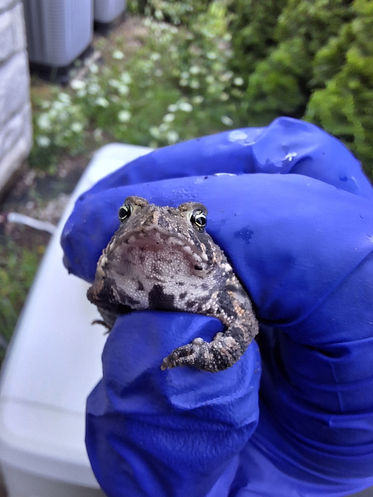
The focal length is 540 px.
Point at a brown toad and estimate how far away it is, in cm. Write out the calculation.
Position in the image: (173, 280)
Endpoints: (120, 209), (244, 351)
Apparent span = √((244 − 120)² + (351 − 209)²) = 189 px
Actual span ≈ 5.2 cm
Depth = focal length × actual span / apparent span = 540 × 5.2 / 189 = 14.9 cm
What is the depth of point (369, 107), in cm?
19.4
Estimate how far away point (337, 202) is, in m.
0.15
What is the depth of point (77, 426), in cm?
20.3
